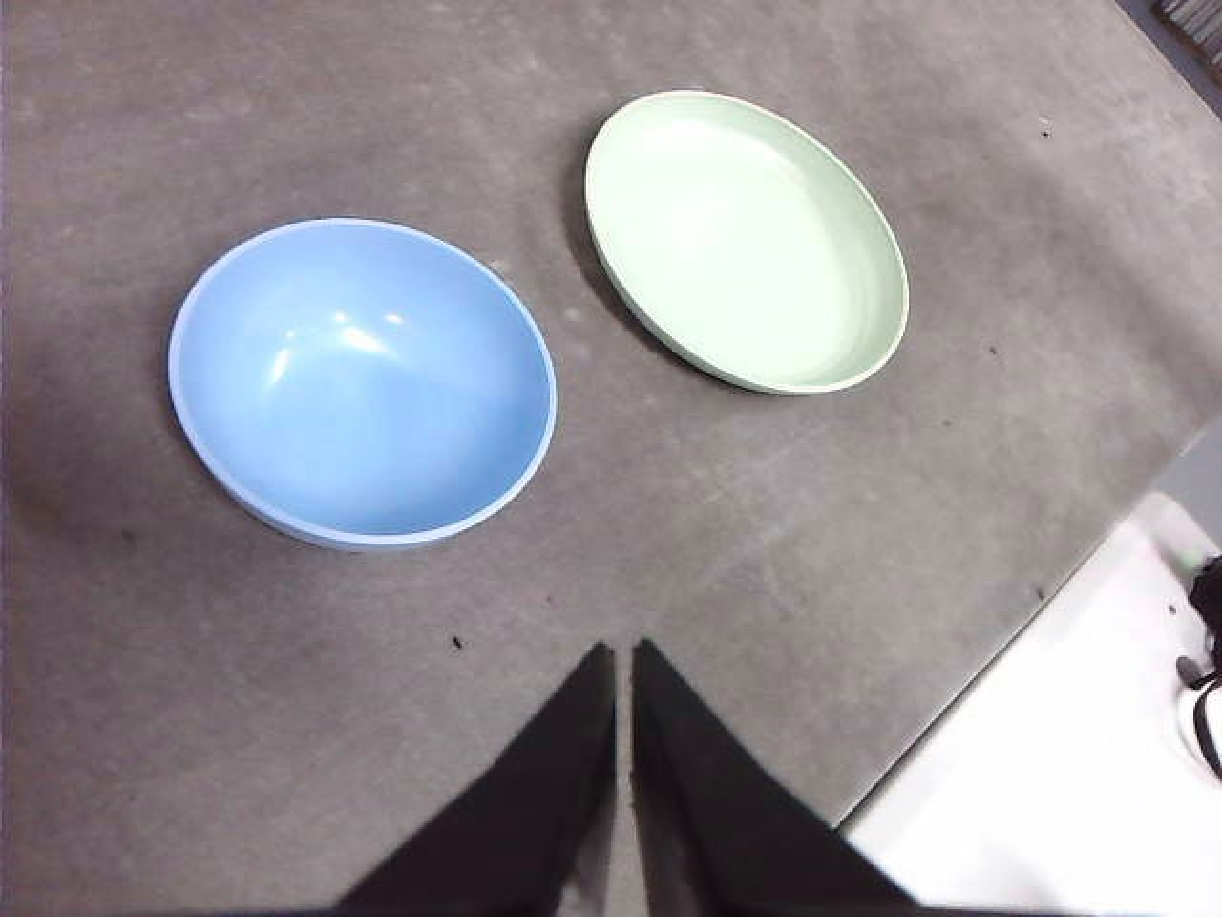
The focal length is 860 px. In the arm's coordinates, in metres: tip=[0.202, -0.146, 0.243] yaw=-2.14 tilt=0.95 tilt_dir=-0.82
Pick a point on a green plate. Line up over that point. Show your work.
Green plate: at (745, 243)
Where the gripper would land: (419, 863)
Error right in the picture ≈ 0.146 m
Error up in the picture ≈ 0.331 m
Picture right, in the arm's axes = (cos(yaw), sin(yaw)) = (cos(-2.14), sin(-2.14)) = (-0.539, -0.842)
Picture up, in the arm's axes = (-sin(yaw), cos(yaw)) = (0.842, -0.539)
Move = error right × picture right + error up × picture up = 0.146 × (-0.539, -0.842) + 0.331 × (0.842, -0.539) = (0.200, -0.301) m
Goal = tip + move = (0.202, -0.146) + (0.200, -0.301) = (0.402, -0.447) m
Distance to move = √(0.200² + (-0.301)²) = 0.361 m
Lined up before moving (within 0.02 m)? 0.361 ≥ 0.02, so no
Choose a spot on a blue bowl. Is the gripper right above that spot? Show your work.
Blue bowl: at (363, 381)
Where the gripper would land: (419, 863)
Error right in the picture ≈ -0.047 m
Error up in the picture ≈ 0.180 m
Picture right, in the arm's axes = (cos(yaw), sin(yaw)) = (cos(-2.14), sin(-2.14)) = (-0.539, -0.842)
Picture up, in the arm's axes = (-sin(yaw), cos(yaw)) = (0.842, -0.539)
Move = error right × picture right + error up × picture up = -0.047 × (-0.539, -0.842) + 0.180 × (0.842, -0.539) = (0.177, -0.057) m
Goal = tip + move = (0.202, -0.146) + (0.177, -0.057) = (0.379, -0.203) m
Distance to move = √(0.177² + (-0.057)²) = 0.186 m
Lined up (within 0.02 m)? 0.186 ≥ 0.02, so no
